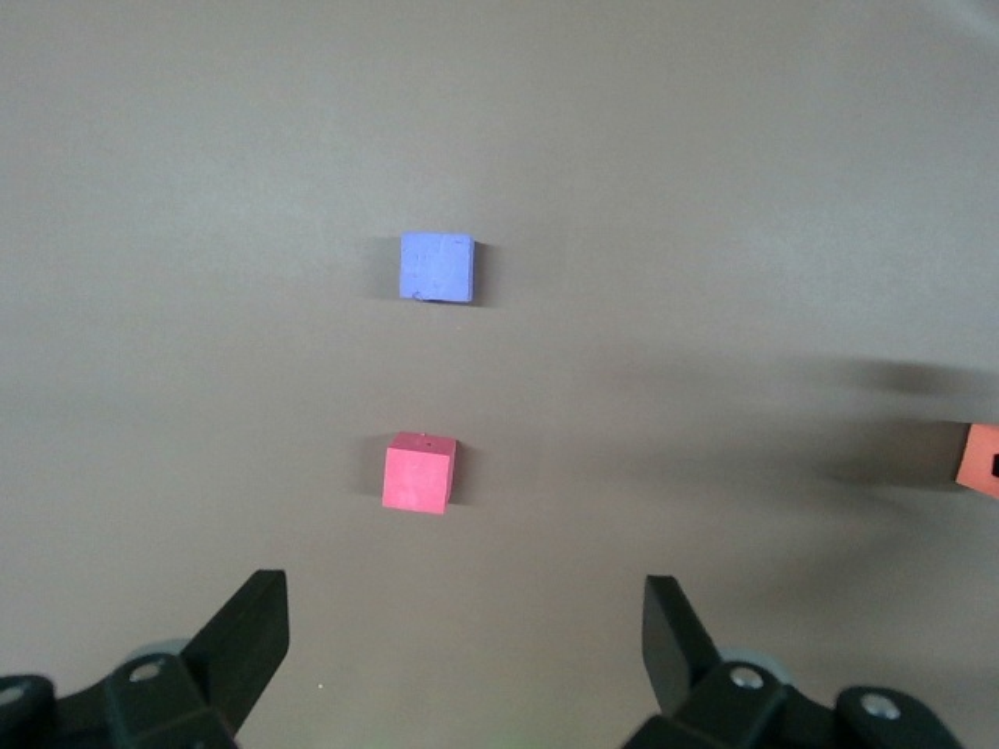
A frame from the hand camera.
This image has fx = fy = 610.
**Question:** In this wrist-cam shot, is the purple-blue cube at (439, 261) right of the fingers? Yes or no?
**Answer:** No

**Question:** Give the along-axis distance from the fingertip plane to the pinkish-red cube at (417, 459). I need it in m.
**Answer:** 0.398 m

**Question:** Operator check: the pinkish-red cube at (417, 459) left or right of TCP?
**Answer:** Left

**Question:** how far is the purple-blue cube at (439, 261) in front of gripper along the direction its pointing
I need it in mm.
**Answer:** 385 mm

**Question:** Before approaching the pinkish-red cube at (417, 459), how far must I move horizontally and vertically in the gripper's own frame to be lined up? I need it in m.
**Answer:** 0.071 m to the left; 0.046 m down

